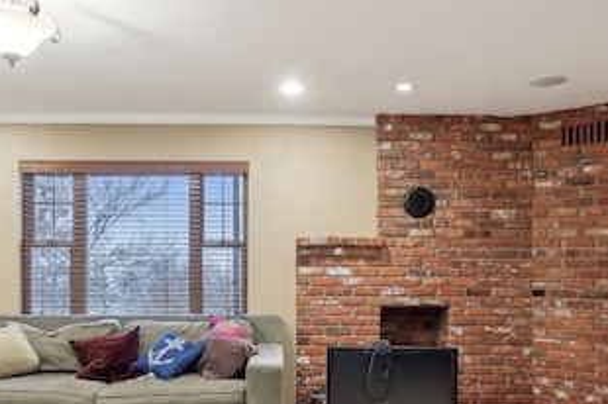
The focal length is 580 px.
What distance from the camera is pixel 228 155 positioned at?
16.0 ft

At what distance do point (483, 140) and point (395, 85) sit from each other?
1.14 metres

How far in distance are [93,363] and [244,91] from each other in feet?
7.10

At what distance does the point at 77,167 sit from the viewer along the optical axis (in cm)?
479

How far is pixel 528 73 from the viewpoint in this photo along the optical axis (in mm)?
3880

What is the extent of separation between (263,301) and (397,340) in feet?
3.88

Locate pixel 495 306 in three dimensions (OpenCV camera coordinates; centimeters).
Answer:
(156, 87, 468)

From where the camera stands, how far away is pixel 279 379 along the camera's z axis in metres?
3.50

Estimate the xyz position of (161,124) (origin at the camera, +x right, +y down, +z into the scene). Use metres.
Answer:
(-1.17, -0.61, 4.85)

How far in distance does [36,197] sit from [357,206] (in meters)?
2.66

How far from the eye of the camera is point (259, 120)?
4866 millimetres

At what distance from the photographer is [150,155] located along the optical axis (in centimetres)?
483

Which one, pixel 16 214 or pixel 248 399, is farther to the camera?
pixel 16 214

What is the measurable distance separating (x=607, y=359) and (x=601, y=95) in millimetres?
1948

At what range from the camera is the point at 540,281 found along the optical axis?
4657mm

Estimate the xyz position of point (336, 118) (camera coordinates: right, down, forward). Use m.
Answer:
(0.26, -0.65, 4.90)

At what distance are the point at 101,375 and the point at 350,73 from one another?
2589mm

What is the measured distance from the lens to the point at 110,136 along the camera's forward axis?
15.9 ft

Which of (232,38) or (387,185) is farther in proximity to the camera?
(387,185)

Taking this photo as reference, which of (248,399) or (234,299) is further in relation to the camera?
(234,299)

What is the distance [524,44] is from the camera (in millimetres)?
3397
